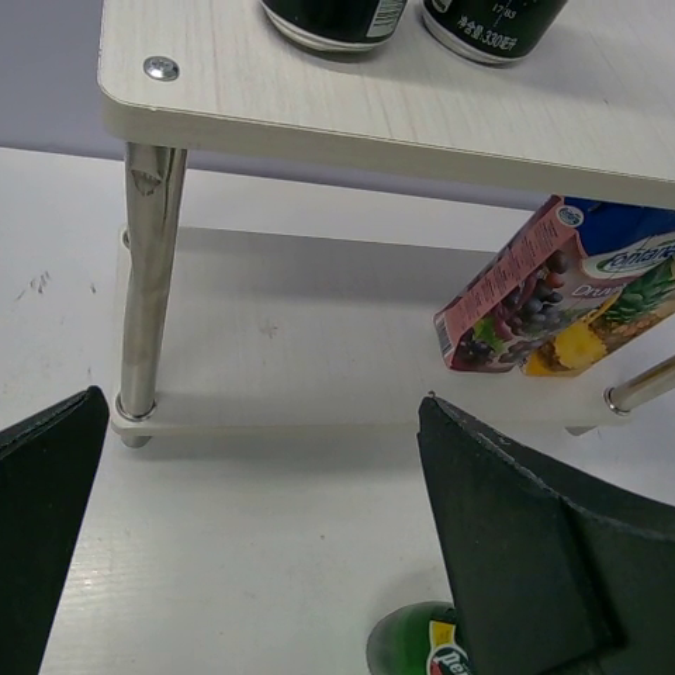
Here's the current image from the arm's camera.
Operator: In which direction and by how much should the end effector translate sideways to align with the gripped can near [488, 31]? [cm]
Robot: It comes to 9 centimetres to the right.
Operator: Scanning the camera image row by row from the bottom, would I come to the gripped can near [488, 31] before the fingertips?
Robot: No.
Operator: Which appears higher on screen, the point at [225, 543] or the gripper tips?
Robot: In the picture, the gripper tips appear higher than the point at [225, 543].
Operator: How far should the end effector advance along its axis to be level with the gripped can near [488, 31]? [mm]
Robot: Looks like 159 millimetres.
